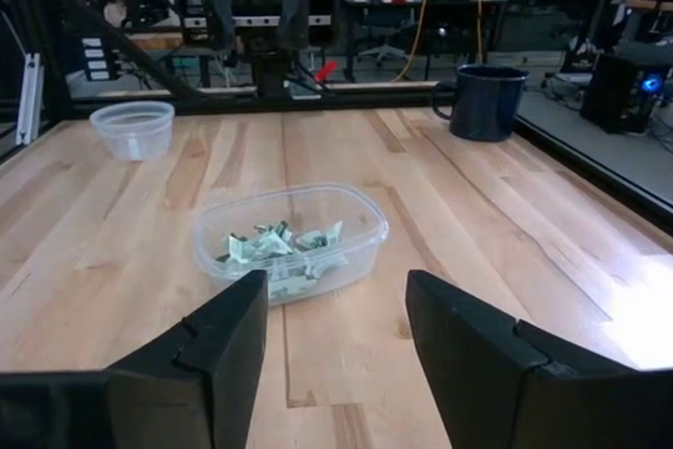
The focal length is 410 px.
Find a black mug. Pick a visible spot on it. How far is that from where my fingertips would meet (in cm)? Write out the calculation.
Where the fingertips would meet: at (348, 291), depth ≈ 10.9 cm
Black mug: at (489, 89), depth ≈ 54.4 cm
Ahead = object depth − fingertip depth = 54.4 − 10.9 = 43.5 cm
Right of the fingertips ≈ 23.3 cm
Down from the fingertips ≈ -19.9 cm
Distance = √(ahead² + right² + down²) = √(43.5² + 23.3² + (-19.9)²) = 53.2 cm
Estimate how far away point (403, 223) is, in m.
0.394
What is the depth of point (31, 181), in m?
0.479
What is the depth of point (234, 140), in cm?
58.7
